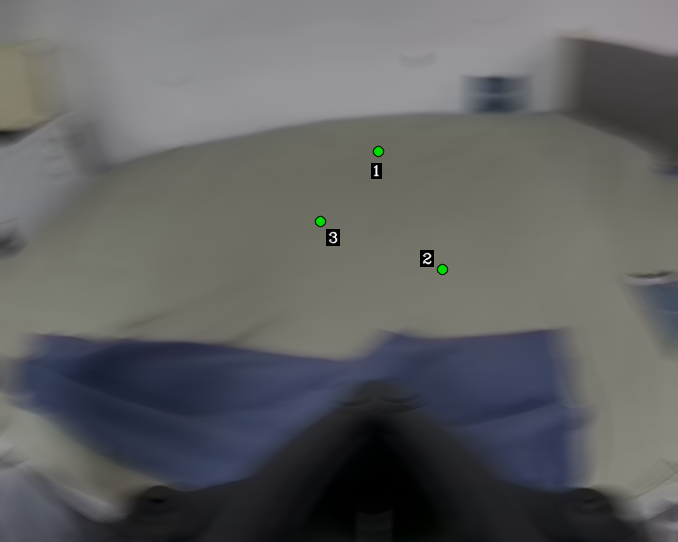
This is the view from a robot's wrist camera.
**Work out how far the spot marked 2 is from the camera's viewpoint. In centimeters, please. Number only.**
37.3

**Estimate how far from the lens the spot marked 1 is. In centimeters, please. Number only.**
70.0

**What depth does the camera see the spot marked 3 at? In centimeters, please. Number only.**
49.2

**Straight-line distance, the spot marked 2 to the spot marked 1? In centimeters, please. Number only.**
43.2

